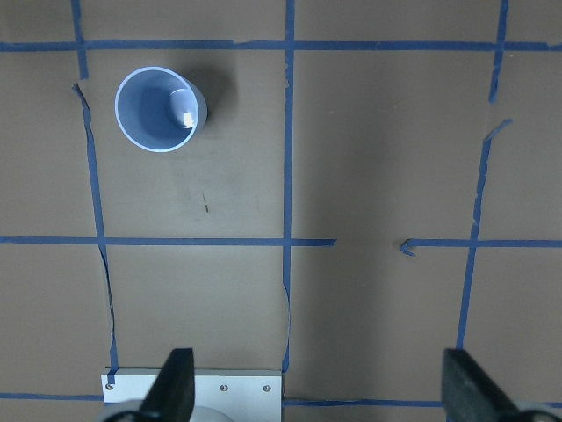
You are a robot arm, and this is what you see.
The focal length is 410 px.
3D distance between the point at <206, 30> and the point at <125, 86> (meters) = 0.130
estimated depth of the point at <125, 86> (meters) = 0.385
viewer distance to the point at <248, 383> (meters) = 0.561
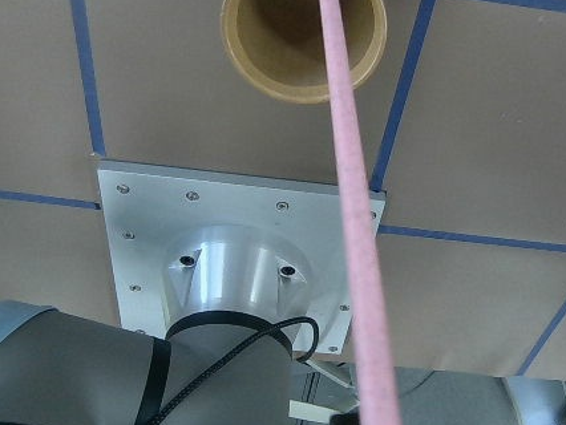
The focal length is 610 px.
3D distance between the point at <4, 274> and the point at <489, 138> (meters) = 0.503
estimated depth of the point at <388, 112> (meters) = 0.480
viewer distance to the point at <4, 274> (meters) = 0.660
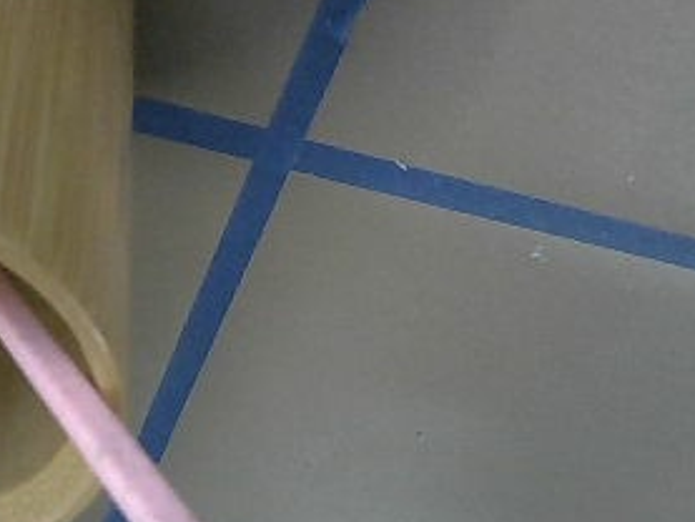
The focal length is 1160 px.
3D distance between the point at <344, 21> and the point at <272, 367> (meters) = 0.114
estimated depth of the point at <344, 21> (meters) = 0.271
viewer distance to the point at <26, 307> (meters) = 0.171
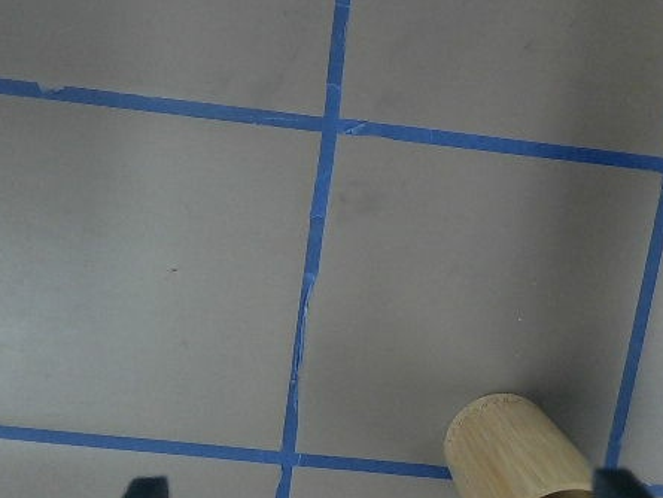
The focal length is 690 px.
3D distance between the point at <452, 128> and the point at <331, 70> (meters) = 0.089
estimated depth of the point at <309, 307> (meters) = 0.478
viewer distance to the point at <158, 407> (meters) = 0.486
